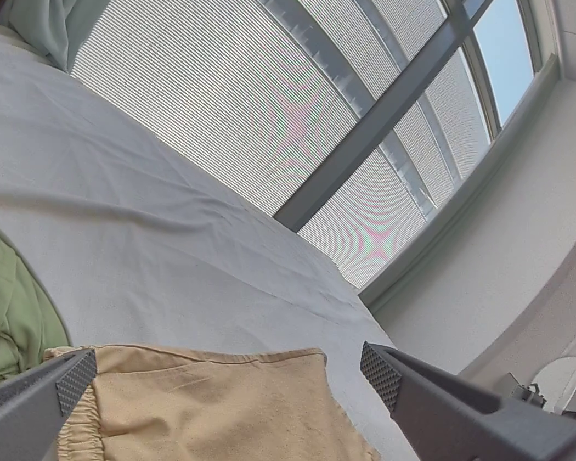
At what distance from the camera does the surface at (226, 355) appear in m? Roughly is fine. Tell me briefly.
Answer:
0.34 meters, roughly.
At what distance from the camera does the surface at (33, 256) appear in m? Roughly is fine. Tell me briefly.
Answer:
0.21 meters, roughly.
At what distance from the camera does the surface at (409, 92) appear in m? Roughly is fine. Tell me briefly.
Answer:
1.40 meters, roughly.
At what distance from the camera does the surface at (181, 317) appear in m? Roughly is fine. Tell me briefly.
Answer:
0.34 meters, roughly.
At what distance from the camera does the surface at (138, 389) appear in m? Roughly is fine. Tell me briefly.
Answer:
0.19 meters, roughly.
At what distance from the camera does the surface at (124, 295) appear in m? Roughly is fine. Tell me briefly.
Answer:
0.29 meters, roughly.
